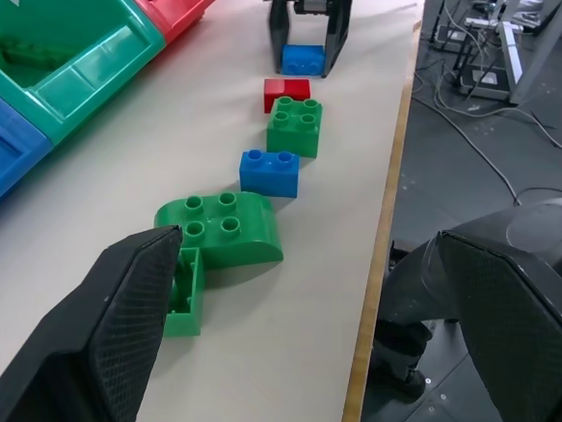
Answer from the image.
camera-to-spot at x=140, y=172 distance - 23.2 centimetres
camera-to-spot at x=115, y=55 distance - 24.5 centimetres
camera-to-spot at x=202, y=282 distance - 17.2 centimetres
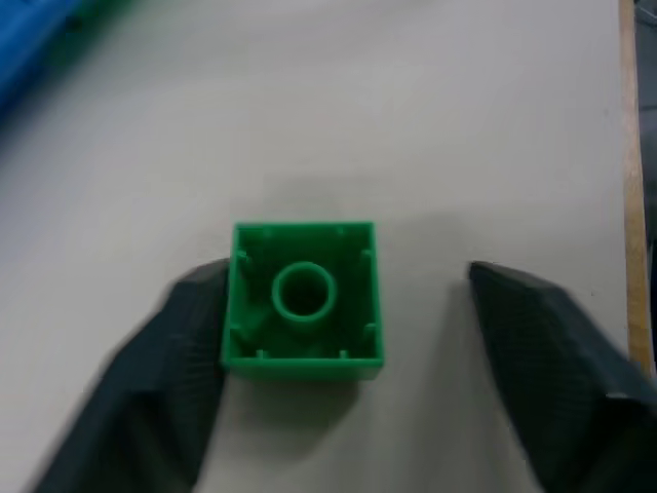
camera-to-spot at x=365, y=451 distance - 9.4 centimetres
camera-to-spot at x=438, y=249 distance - 11.7 centimetres
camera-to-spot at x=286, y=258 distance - 9.8 centimetres
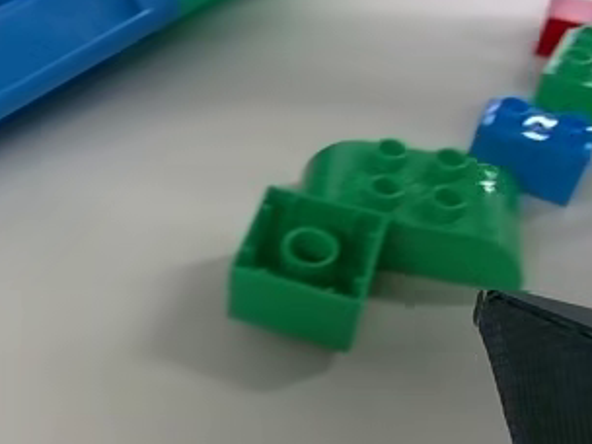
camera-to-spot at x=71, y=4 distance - 22.8 centimetres
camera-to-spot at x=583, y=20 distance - 29.4 centimetres
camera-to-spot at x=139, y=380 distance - 18.5 centimetres
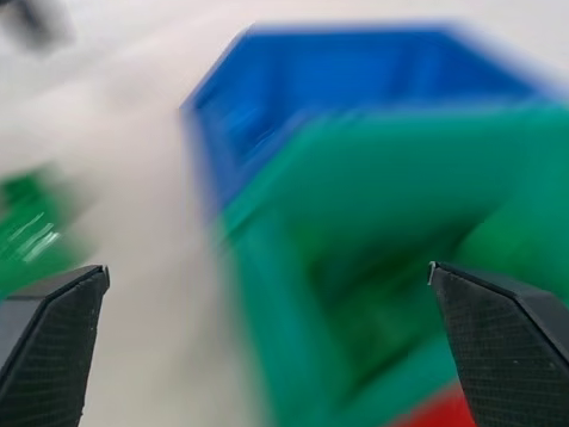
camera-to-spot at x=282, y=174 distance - 19.0 centimetres
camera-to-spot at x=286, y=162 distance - 18.9 centimetres
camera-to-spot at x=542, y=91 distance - 24.1 centimetres
